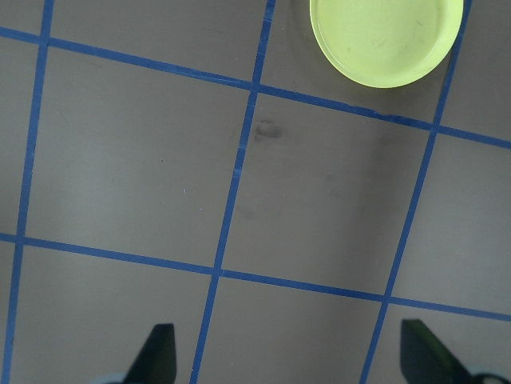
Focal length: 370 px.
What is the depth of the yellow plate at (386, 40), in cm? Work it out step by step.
True span ≈ 16.4 cm
Opposite edges: (318, 44), (453, 44)
Apparent span = 453 - 318 = 135 px
Depth = focal length * true span / apparent span = 370 * 16.4 / 135 = 44.9 cm
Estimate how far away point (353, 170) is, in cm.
47.5
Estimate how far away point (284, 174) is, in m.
0.467
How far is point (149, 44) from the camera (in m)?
0.425
